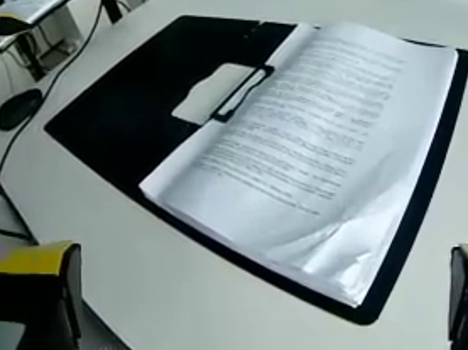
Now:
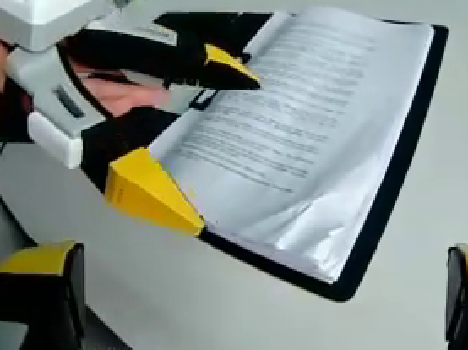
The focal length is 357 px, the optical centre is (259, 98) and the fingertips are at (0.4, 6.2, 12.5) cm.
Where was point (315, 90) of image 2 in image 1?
[341, 110]
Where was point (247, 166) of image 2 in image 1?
[272, 185]
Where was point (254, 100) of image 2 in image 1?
[279, 116]
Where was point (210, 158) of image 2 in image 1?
[234, 173]
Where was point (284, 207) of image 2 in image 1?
[312, 230]
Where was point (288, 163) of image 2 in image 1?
[314, 184]
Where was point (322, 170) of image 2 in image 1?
[349, 194]
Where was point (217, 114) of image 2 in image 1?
[241, 129]
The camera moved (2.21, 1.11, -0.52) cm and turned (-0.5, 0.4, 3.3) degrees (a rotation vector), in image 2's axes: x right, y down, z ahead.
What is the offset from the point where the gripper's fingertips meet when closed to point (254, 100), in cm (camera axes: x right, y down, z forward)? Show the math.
Match in image 1: (279, 116)
Lens distortion: small
Corrected for the turn = (279, 116) rotated by (0.5, -0.4, -3.3) degrees = (277, 112)
Shift in x = 277 - 254 = 23 px
Pixels from centre = 277 - 259 = 18 px
Depth = (focal length · move right - pixels from centre · move ahead) / shift = (357 · 2.21 - 18 · (-0.52)) / 23 = (788.97 - (-9.36)) / 23 = 798.33 / 23 = 34.7 cm
Right of the camera = (x - centre x) · depth / focal length = (254 - 259) · 34.7 / 357 = -0.5 cm
Down from the camera = (y - centre y) · depth / focal length = (100 - 98) · 34.7 / 357 = 0.2 cm
From the fingertips = (right, down, depth) - fingertips = (-0.5, 0.2, 34.7) - (0.4, 6.2, 12.5) = (-0.9, -6.0, 22.2) cm
Would the fingertips close on that exact spot? no
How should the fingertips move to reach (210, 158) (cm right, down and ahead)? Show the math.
Match in image 1: (234, 173)
Lens distortion: small
Corrected for the turn = (234, 173) rotated by (0.5, -0.4, -3.3) degrees = (236, 171)
Shift in x = 236 - 210 = 26 px
Pixels from centre = 236 - 259 = -23 px
Depth = (focal length · move right - pixels from centre · move ahead) / shift = (357 · 2.21 - (-23) · (-0.52)) / 26 = (788.97 - 11.96) / 26 = 777.01 / 26 = 29.9 cm
Right of the camera = (x - centre x) · depth / focal length = (210 - 259) · 29.9 / 357 = -4.1 cm
Down from the camera = (y - centre y) · depth / focal length = (158 - 98) · 29.9 / 357 = 5.0 cm
From the fingertips = (right, down, depth) - fingertips = (-4.1, 5.0, 29.9) - (0.4, 6.2, 12.5) = (-4.5, -1.2, 17.4) cm
Would the fingertips close on that exact spot? no
